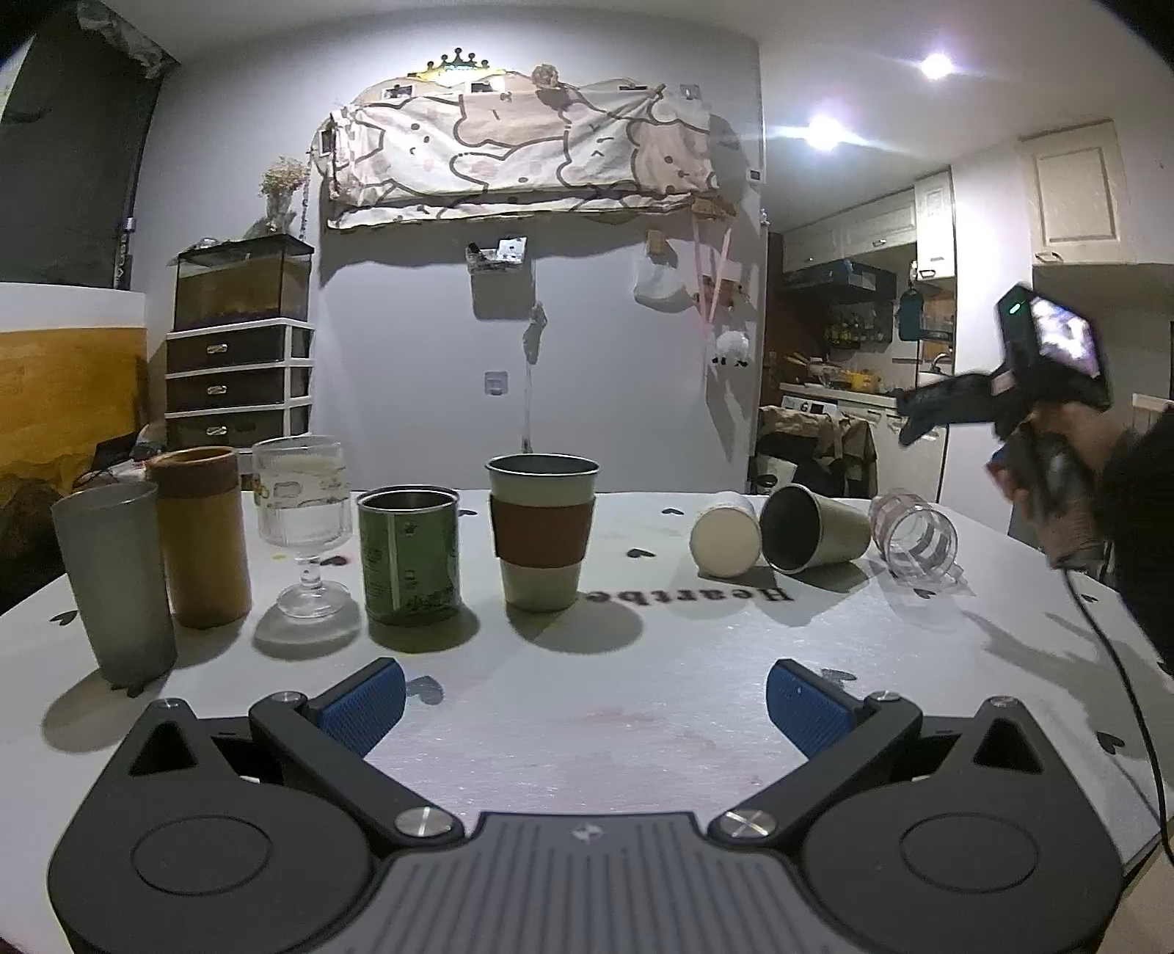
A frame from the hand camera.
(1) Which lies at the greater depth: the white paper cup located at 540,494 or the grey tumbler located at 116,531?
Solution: The white paper cup.
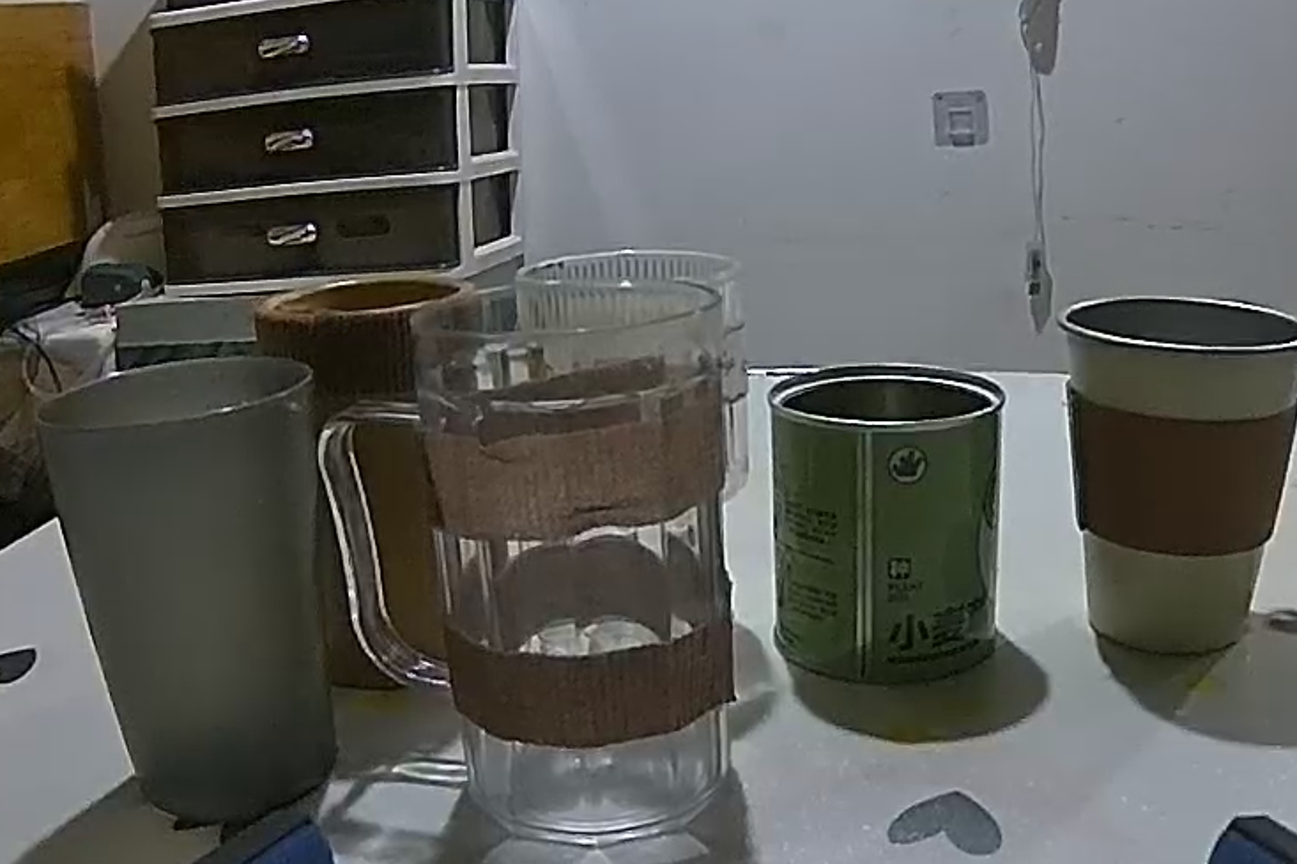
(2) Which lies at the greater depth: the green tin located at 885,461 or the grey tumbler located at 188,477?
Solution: The green tin.
